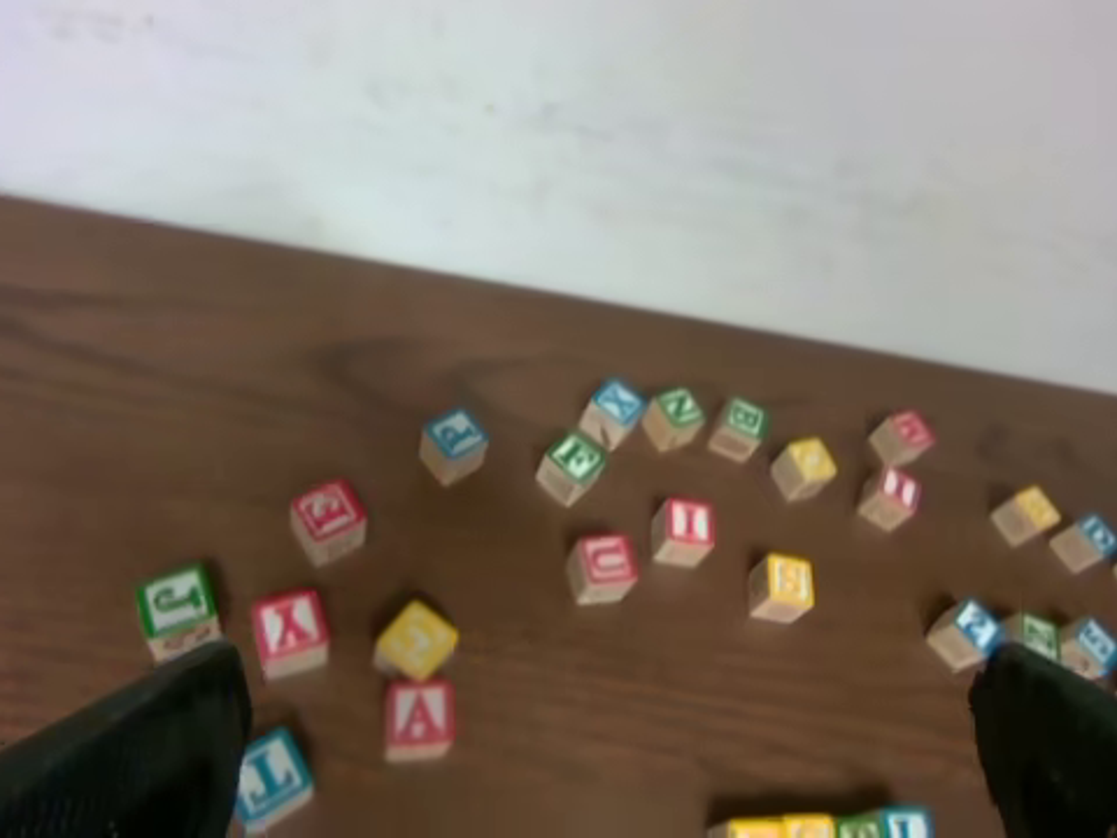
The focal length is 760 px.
Is the yellow cube located at (417, 641) wider than a width of 5 centimetres? Write 1 for yes and 0 for no. 0
To put the yellow cube located at (417, 641) where the blue-faced cube located at (964, 636) is, should it go right or left in the photo? right
Image-space vertical direction needed to move the yellow block located at (810, 452) onto the blue-faced cube located at (964, 636): up or down? down
To reach the yellow block located at (810, 452), does the yellow cube located at (417, 641) need to go left or right, judging by the image? right
Judging by the image, which way, down or up, should the yellow cube located at (417, 641) go to reach the yellow block located at (810, 452)? up
